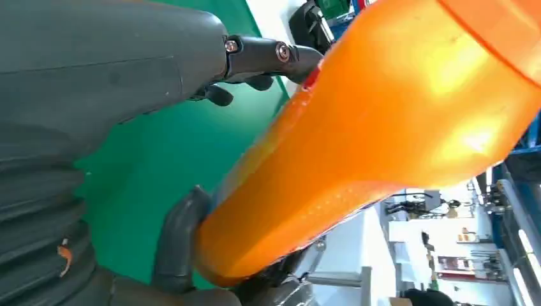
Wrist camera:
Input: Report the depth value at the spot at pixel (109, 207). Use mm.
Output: 322 millimeters.
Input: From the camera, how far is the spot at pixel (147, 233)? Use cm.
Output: 36.3 centimeters.
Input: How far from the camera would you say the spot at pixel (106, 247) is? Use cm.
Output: 31.3 centimeters.
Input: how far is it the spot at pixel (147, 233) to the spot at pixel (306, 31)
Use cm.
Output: 84.1 centimeters.
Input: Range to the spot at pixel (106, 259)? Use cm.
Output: 31.0 centimeters.
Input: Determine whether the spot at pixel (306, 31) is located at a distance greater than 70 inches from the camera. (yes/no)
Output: No.
